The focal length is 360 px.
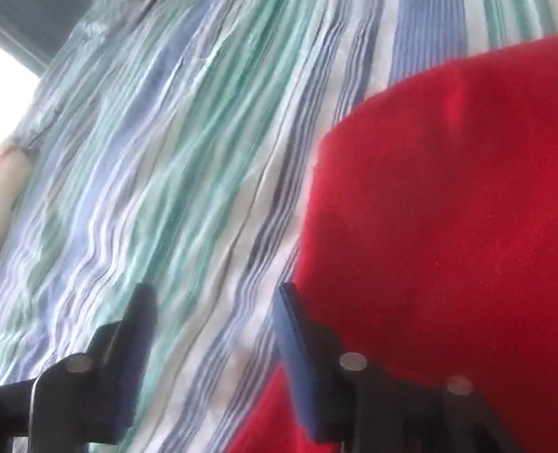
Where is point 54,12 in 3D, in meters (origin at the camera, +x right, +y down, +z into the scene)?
(-0.999, -0.994, 1.231)

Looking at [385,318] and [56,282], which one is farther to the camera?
[56,282]

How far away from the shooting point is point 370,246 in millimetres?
137

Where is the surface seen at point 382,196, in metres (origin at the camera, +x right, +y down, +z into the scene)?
(0.041, -0.011, 0.141)

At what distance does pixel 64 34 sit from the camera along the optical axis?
130.5 cm

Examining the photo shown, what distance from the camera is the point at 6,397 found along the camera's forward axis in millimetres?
60

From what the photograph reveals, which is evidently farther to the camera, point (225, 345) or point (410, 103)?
point (225, 345)

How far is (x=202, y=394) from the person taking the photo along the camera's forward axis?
0.616 feet

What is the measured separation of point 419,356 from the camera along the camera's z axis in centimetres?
11.4

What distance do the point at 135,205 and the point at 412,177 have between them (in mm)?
228

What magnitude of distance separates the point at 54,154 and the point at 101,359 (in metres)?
0.517

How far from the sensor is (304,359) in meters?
0.084

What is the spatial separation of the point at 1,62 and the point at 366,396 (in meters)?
2.059

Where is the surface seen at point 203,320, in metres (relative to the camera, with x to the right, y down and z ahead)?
(-0.043, 0.056, 0.208)

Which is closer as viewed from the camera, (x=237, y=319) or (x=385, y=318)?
(x=385, y=318)

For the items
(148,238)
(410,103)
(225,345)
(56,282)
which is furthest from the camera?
(56,282)

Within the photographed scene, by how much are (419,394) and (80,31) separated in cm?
108.6

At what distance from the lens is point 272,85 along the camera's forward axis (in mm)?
261

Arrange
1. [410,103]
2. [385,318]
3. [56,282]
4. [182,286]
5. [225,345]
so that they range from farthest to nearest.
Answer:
[56,282] → [182,286] → [225,345] → [410,103] → [385,318]

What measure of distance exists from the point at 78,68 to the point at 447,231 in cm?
78.1

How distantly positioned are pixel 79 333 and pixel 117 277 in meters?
0.061

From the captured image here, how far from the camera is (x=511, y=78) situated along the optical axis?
12.8 centimetres

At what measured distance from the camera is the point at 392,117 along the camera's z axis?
15.3 centimetres
